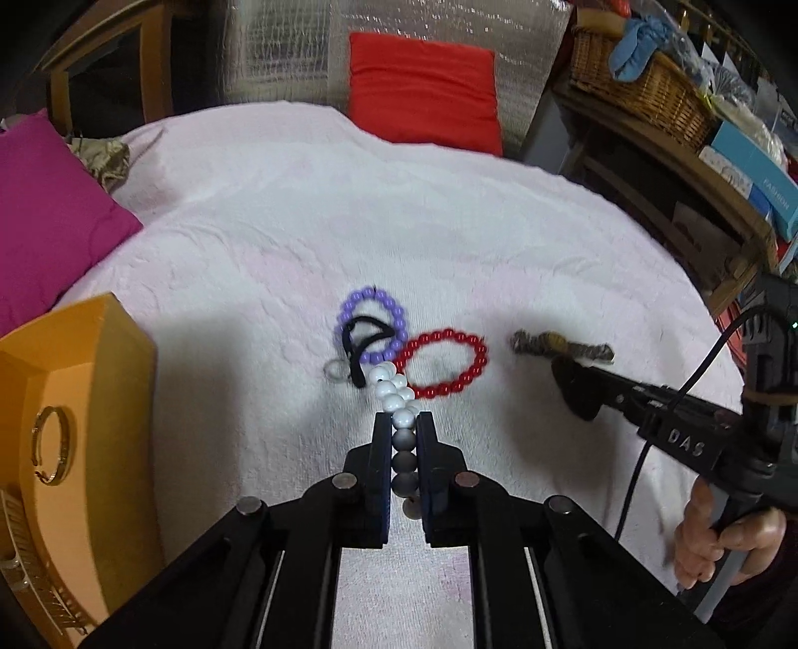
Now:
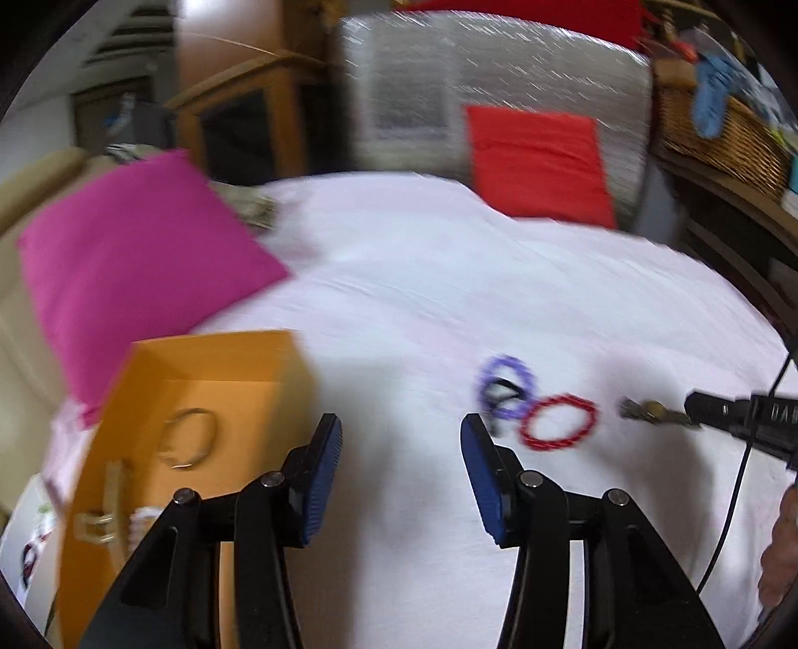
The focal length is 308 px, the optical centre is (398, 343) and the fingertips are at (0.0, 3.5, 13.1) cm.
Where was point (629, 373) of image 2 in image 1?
[521, 302]
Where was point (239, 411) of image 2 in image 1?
[78, 401]
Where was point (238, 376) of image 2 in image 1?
[78, 359]
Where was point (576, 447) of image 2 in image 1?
[463, 391]
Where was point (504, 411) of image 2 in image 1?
[371, 354]
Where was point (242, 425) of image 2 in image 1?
[81, 418]
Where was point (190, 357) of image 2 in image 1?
[33, 348]
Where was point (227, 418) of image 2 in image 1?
[73, 411]
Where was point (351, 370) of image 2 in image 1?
[192, 325]
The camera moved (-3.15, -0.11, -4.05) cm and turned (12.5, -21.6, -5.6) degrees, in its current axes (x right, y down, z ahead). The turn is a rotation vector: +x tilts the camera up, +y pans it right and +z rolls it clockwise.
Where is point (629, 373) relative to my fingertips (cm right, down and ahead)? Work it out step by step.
Same point in image 1: (521, 302)
Lens distortion: too large to triangulate
Depth by eye: about 23.6 cm
Right of the camera: about 22.4 cm
Down from the camera: about 3.0 cm
From the fingertips = (right, down, depth) - fingertips = (22.4, 3.0, 23.6) - (0.0, 3.5, 13.1) = (22.4, -0.5, 10.5) cm
Between the fingers? no
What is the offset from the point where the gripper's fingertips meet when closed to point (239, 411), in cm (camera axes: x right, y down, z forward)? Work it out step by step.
Same point in image 1: (78, 401)
Lens distortion: too large to triangulate
Depth by eye: about 23.7 cm
Right of the camera: about -13.8 cm
Down from the camera: about 5.9 cm
From the fingertips = (right, down, depth) - fingertips = (-13.8, 5.9, 23.7) - (0.0, 3.5, 13.1) = (-13.8, 2.4, 10.6) cm
Between the fingers? no
